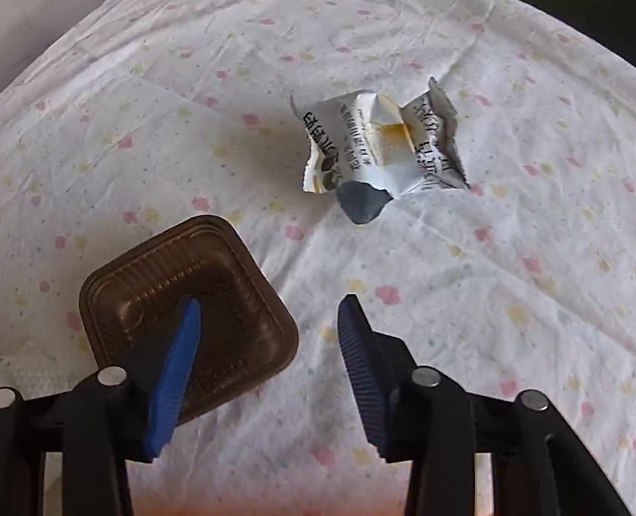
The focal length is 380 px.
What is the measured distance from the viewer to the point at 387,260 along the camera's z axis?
0.164m

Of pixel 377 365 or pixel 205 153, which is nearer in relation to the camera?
pixel 377 365

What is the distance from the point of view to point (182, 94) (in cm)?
20.8

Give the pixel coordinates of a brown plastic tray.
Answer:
(161,295)

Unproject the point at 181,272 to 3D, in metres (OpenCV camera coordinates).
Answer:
(-0.055, 0.007, 0.148)

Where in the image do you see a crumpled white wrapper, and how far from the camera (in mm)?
(382, 148), 156 mm

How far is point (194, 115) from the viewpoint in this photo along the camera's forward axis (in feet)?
0.658

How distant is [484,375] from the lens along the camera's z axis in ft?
0.472

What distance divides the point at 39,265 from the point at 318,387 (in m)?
0.154

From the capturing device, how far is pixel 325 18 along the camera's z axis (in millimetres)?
241

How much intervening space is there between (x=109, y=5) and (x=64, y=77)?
123 millimetres

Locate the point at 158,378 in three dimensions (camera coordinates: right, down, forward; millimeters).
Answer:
(-36, 29, 78)

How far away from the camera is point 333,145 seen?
0.156m

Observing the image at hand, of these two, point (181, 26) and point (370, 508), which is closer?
point (370, 508)

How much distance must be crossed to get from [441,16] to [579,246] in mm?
199

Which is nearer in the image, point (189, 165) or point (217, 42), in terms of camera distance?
point (189, 165)

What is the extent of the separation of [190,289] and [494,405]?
4.89 inches

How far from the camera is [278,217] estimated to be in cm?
17.3

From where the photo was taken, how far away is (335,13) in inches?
9.59
